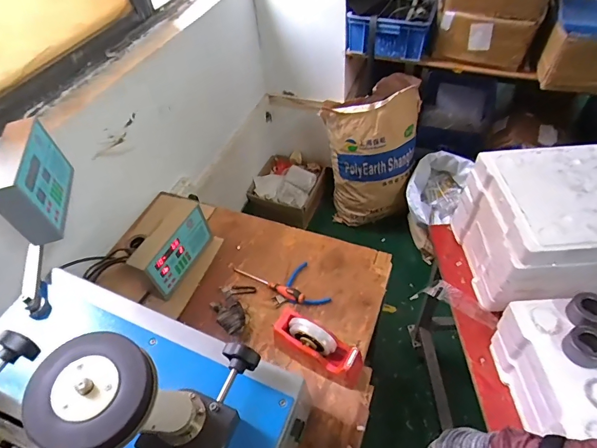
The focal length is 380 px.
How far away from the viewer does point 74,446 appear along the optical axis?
0.404 metres

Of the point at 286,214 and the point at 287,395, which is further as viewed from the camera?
the point at 286,214

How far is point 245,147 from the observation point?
6.350 ft

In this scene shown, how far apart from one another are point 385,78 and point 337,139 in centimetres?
31.0

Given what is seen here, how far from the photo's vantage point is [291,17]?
58.25 inches

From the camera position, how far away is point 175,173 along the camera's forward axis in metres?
1.299

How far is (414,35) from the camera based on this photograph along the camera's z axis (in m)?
1.337

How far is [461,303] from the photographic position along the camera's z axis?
2.935 feet

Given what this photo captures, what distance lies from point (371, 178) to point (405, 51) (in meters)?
0.505

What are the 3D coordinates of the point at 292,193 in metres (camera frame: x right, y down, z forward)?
(-0.029, -0.144, 1.799)

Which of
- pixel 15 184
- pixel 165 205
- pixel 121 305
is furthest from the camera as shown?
pixel 165 205

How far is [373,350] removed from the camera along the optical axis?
1.468 m

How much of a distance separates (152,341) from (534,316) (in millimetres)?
709

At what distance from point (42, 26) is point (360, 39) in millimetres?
1010

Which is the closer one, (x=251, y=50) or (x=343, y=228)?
(x=251, y=50)

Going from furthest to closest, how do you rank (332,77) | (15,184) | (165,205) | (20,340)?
1. (332,77)
2. (165,205)
3. (15,184)
4. (20,340)

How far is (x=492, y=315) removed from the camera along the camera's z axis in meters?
0.853

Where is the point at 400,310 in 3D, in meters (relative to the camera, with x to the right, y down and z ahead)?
(0.431, 0.363, 1.602)

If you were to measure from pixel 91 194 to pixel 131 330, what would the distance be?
18.08 inches

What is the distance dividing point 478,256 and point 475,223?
0.267 ft

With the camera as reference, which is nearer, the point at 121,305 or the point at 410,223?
the point at 121,305

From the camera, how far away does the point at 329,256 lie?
1.026m

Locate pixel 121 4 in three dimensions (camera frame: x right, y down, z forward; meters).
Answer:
(-0.489, -0.604, 1.048)
